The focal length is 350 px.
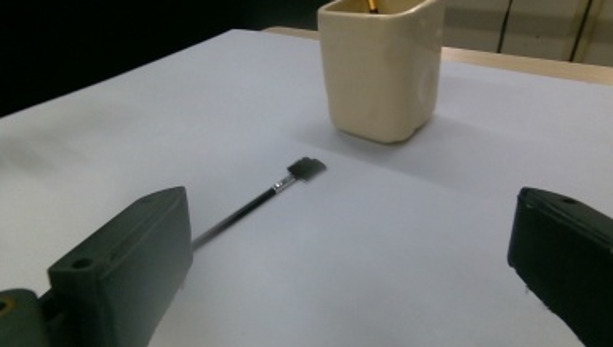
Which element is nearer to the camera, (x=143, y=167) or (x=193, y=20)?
(x=143, y=167)

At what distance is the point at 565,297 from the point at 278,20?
129.2 cm

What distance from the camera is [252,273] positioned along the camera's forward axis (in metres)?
0.221

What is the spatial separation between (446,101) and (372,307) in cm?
24.5

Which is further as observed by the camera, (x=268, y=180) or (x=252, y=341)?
(x=268, y=180)

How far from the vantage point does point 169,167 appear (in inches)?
13.03

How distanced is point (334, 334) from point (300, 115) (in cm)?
24.3

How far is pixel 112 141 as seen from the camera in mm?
388

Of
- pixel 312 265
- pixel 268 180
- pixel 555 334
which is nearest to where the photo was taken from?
pixel 555 334

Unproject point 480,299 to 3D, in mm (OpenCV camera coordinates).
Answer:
(93, 67, 183)

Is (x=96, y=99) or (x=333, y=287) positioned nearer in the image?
(x=333, y=287)

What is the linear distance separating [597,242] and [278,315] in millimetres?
162

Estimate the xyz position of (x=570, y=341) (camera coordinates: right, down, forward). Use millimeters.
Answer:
(124, 79, 160)

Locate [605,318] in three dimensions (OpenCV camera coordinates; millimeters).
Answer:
(57, 28, 64)

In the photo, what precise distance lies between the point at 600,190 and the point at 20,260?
0.413 meters

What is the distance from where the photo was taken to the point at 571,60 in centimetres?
122.4

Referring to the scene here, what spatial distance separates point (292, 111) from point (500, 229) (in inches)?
9.47

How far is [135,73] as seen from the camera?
0.566 metres

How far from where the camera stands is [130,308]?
0.211 ft

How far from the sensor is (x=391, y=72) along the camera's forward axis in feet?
0.855

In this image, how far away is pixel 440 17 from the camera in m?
0.273

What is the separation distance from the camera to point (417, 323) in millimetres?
178

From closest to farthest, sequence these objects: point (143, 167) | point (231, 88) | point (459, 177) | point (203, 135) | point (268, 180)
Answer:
point (459, 177)
point (268, 180)
point (143, 167)
point (203, 135)
point (231, 88)
